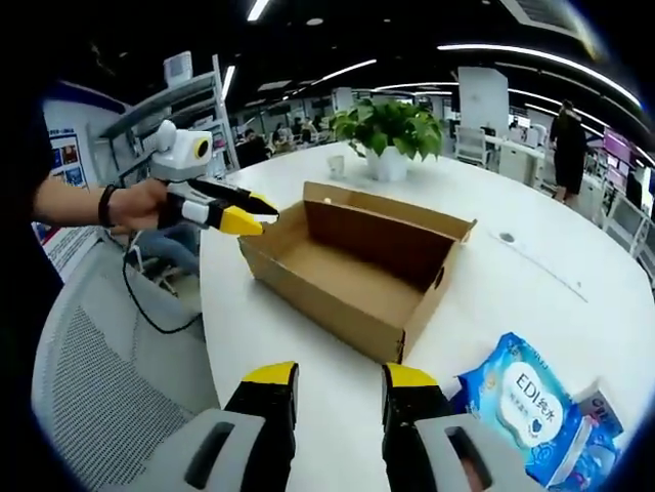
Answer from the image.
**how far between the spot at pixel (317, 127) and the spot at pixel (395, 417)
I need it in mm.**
6495 mm

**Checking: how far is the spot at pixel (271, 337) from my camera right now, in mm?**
274 mm

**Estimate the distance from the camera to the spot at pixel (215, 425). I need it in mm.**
46 mm

